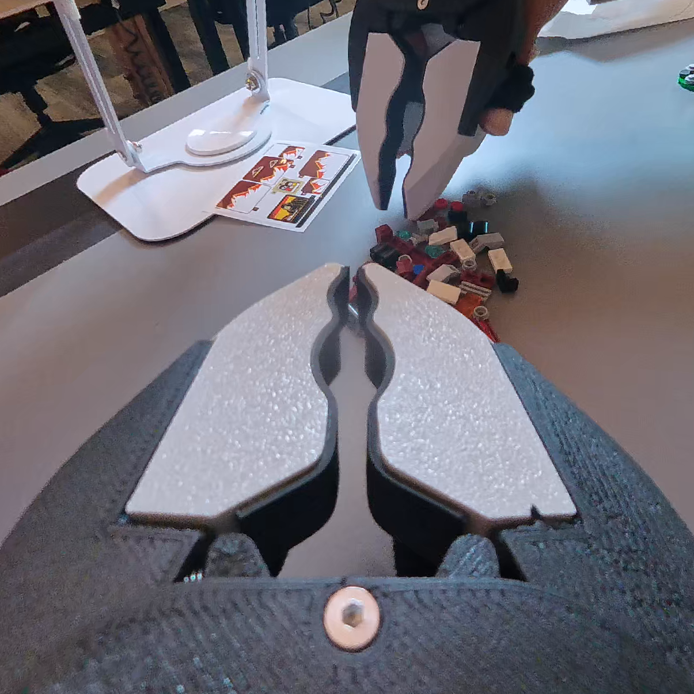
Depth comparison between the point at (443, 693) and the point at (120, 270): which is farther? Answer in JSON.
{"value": "point at (120, 270)"}

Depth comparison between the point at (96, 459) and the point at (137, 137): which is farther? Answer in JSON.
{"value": "point at (137, 137)"}

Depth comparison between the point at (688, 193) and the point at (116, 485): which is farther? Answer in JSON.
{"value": "point at (688, 193)"}

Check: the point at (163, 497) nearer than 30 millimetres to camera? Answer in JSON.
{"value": false}

